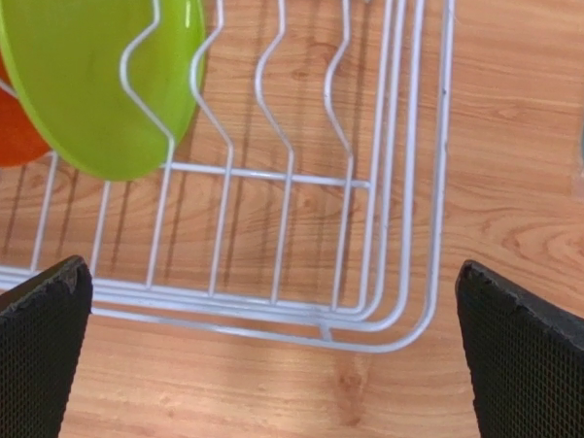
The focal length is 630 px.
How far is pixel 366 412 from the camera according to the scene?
0.32 meters

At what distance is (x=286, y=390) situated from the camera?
1.046 feet

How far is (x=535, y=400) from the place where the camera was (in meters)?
0.10

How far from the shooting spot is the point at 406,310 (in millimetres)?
326

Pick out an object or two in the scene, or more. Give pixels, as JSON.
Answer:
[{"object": "dish rack", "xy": [409, 206]}]

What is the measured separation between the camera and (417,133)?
343mm

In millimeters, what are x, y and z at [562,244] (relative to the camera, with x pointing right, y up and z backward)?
(140, -13, -331)

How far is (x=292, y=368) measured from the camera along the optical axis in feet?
1.05

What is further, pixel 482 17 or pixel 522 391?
pixel 482 17

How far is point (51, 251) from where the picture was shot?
333 millimetres

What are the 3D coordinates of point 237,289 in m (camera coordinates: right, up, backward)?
(-0.029, -0.037, -0.329)

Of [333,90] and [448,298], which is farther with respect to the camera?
[333,90]

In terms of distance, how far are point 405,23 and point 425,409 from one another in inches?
8.23

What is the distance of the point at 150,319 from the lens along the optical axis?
324 mm

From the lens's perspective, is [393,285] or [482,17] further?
[482,17]

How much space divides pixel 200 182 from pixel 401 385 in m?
0.15

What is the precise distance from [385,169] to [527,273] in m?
0.09

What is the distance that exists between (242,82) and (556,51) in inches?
6.93
